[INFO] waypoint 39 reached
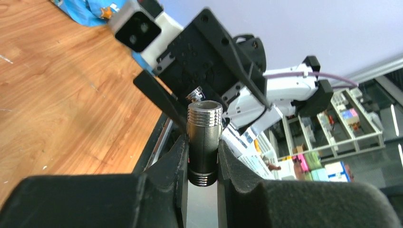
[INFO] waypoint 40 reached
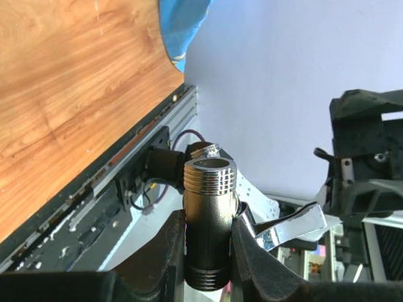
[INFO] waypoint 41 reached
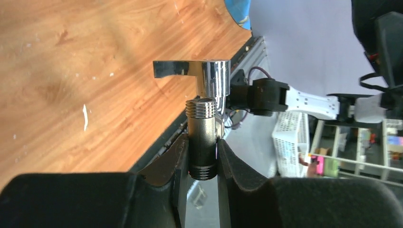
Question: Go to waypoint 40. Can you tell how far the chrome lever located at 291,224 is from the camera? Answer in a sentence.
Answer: The estimated depth of the chrome lever located at 291,224 from the camera is 57.4 cm.

